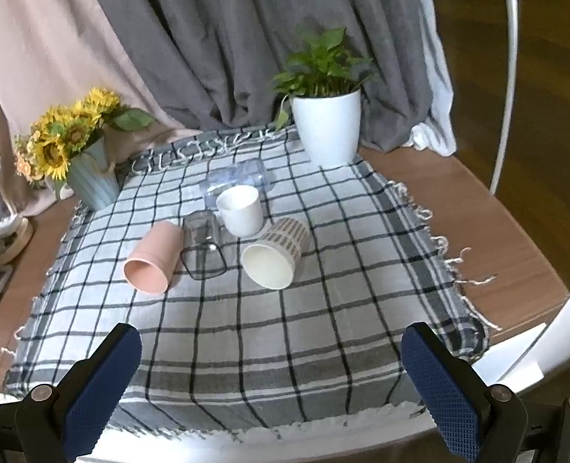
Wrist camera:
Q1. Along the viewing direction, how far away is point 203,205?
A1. Roughly 60.5 centimetres

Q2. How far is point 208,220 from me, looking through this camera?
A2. Roughly 55.8 centimetres

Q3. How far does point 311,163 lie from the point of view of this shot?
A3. Roughly 65.5 centimetres

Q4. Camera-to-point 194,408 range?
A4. Roughly 33.6 centimetres

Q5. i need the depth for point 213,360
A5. Roughly 35.1 centimetres

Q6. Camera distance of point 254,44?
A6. Roughly 58.1 centimetres

